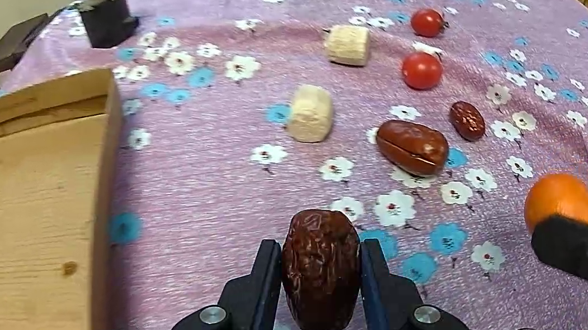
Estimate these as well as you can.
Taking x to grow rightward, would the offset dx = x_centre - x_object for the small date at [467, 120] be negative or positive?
Negative

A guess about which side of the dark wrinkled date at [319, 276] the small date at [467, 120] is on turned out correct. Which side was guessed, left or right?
Right

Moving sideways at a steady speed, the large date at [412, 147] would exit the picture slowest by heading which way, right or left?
Left

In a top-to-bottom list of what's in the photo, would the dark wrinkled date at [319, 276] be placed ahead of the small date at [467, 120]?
No

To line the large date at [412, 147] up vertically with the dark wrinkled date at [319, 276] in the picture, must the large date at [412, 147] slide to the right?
No

